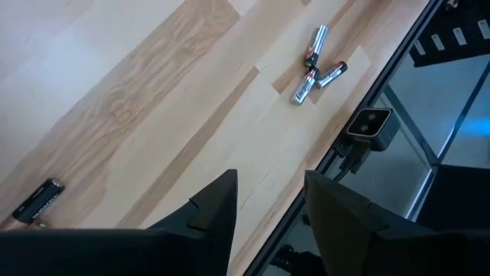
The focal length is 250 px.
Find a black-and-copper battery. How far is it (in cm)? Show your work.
Location: (320, 33)
Edge pixels: (307, 67), (323, 25)
Span in pixels = √((323 − 307)² + (67 − 25)²) = 45 px
Physical span ≈ 5.2 cm
Distance = focal length × physical span ÷ span in pixels = 250 × 5.2 ÷ 45 = 28.9 cm
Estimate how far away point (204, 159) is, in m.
0.251
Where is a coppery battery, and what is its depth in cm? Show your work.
Location: (302, 92)
Edge pixels: (295, 104), (316, 68)
Span in pixels = √((316 − 295)² + (104 − 68)²) = 42 px
Physical span ≈ 4.9 cm
Distance = focal length × physical span ÷ span in pixels = 250 × 4.9 ÷ 42 = 29.2 cm
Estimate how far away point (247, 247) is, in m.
0.279
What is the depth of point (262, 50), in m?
0.268
